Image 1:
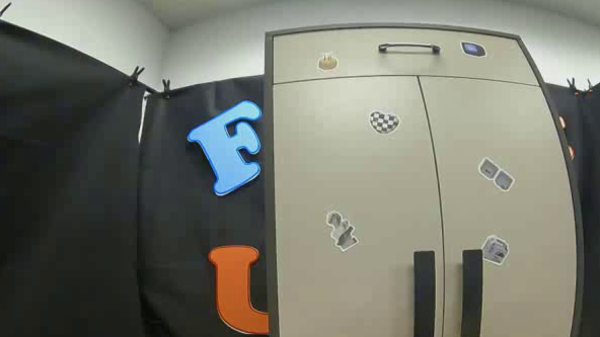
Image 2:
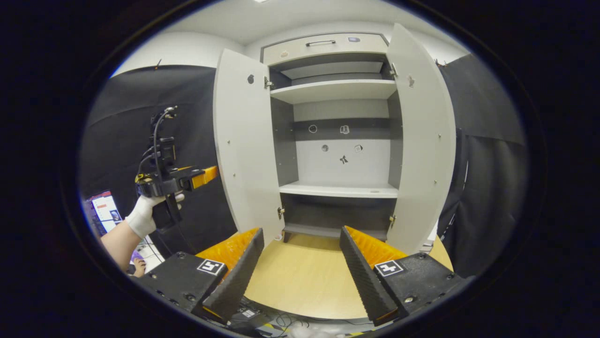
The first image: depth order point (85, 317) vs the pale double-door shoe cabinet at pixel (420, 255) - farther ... Point (85, 317).
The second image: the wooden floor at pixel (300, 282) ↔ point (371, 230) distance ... 0.420 metres.
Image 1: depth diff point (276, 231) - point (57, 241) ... -0.185 metres.
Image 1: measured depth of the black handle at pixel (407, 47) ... 0.554 metres.
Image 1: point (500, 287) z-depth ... 0.412 metres.
